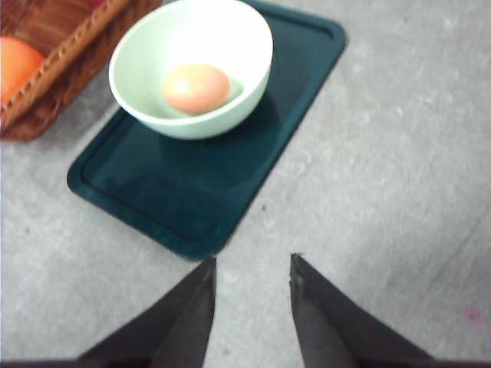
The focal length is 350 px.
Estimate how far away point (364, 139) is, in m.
0.294
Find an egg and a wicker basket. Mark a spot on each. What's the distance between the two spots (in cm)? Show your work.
Egg: at (195, 88), depth ≈ 27.9 cm
Wicker basket: at (77, 37), depth ≈ 30.5 cm
Gap across the image ≈ 11.8 cm
Depth gap = 30.5 − 27.9 = 2.6 cm
Straight-line distance = √(gap across the image² + depth gap²) = √(11.8² + 2.6²) = 12.1 cm
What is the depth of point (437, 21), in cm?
33.9
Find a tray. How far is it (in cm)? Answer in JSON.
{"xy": [185, 192], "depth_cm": 29.1}
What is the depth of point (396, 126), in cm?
29.5
